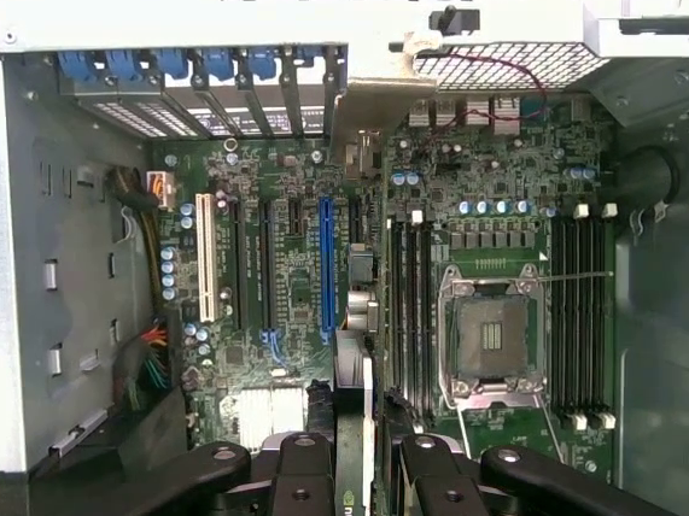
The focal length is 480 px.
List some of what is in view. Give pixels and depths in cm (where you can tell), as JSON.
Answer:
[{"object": "motherboard", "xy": [292, 314], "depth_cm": 33.1}, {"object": "processor socket", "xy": [490, 335], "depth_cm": 33.8}, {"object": "gpu", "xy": [356, 445]}]

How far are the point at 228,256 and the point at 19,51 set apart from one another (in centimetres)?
17.6

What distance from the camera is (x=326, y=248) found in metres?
0.33

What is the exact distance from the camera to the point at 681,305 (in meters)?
0.28

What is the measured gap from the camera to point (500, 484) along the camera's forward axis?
3.78 inches

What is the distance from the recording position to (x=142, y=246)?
1.028ft

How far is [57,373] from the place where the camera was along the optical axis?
20.7cm

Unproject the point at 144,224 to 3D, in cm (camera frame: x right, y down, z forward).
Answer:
(-13.2, -2.2, 30.9)

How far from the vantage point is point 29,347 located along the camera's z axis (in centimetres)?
18.9

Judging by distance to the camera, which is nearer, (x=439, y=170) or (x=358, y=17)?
(x=358, y=17)

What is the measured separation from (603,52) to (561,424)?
249mm

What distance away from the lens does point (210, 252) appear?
0.32 m

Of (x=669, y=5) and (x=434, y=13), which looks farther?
(x=669, y=5)

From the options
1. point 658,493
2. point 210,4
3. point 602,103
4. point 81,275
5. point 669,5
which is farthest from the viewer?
point 658,493

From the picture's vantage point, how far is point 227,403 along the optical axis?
0.33m

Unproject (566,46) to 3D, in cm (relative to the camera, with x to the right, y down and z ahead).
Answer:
(9.0, -8.6, 19.2)

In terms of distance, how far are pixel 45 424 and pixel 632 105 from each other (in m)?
0.34

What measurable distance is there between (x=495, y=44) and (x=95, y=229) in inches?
8.42
